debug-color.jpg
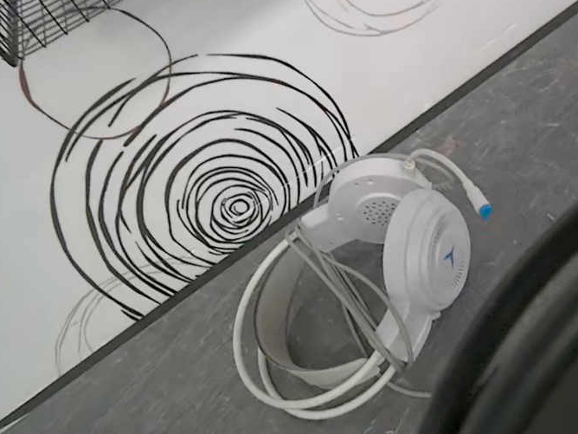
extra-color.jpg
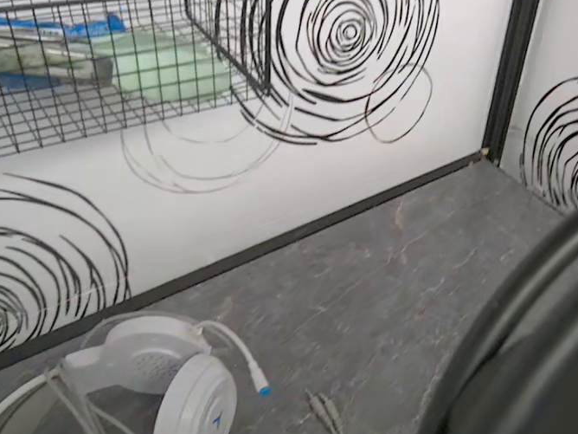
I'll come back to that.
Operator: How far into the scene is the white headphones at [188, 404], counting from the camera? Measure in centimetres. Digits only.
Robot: 52.0
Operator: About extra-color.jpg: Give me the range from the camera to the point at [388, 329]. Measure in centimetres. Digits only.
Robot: 68.1
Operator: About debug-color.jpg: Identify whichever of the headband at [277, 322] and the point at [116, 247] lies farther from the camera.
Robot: point at [116, 247]
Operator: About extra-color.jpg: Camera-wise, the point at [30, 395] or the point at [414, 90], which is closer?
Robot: point at [30, 395]
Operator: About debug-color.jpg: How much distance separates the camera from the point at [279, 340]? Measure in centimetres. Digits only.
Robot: 53.7
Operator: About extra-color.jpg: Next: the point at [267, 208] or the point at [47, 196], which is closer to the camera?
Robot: point at [47, 196]
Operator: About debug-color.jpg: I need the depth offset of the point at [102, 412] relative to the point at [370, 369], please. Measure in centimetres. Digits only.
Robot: 17.9
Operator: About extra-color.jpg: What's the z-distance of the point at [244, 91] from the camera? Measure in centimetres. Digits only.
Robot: 70.5
